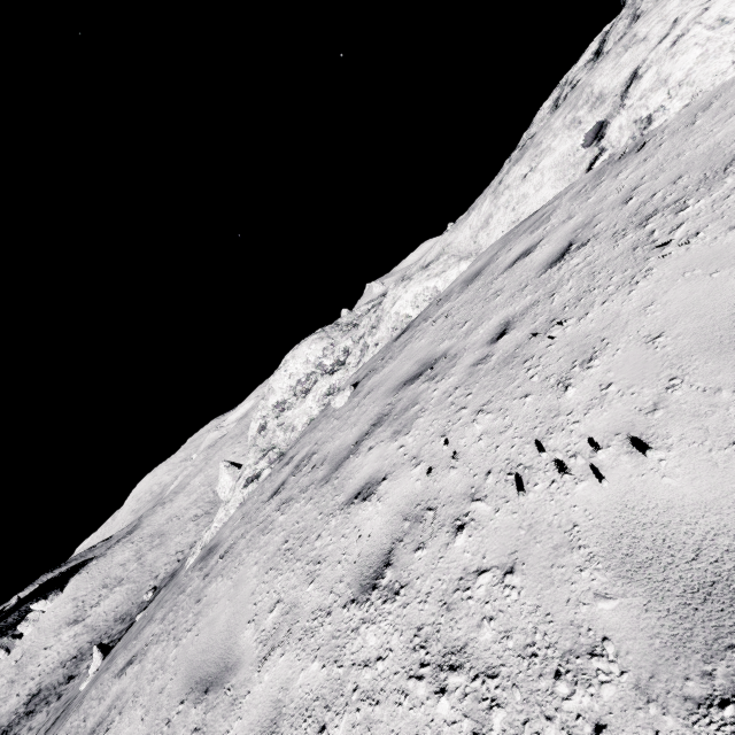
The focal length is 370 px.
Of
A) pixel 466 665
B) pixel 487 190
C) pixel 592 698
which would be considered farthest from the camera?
pixel 487 190

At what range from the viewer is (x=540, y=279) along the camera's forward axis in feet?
14.7

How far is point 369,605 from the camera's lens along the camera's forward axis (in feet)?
9.21

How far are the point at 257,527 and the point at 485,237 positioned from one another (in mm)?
7254

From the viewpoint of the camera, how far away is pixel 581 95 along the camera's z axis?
7.46 m

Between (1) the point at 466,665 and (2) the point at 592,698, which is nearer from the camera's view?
(2) the point at 592,698

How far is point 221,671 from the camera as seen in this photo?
369cm

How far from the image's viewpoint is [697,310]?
2.39 meters

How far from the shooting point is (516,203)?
7559 mm

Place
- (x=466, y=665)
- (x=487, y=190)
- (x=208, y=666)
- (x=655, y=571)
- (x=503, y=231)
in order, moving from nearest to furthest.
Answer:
(x=655, y=571) < (x=466, y=665) < (x=208, y=666) < (x=503, y=231) < (x=487, y=190)

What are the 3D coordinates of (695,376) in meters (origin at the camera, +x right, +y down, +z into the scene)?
(1.89, 0.05, 2.12)

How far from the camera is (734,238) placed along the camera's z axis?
2574 mm

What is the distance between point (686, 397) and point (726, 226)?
5.30 ft

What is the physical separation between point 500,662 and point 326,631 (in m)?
1.60

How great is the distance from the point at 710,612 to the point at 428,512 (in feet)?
5.83

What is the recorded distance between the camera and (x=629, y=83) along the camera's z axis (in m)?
5.90

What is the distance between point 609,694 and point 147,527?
80626 millimetres

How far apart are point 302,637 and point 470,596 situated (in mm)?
1726

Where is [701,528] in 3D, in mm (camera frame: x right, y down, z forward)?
(1491, 721, 1643)

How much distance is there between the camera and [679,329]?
240cm

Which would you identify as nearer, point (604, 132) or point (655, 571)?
point (655, 571)

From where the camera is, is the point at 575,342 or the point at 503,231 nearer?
the point at 575,342

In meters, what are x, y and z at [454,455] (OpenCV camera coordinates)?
(0.76, 0.77, 3.24)
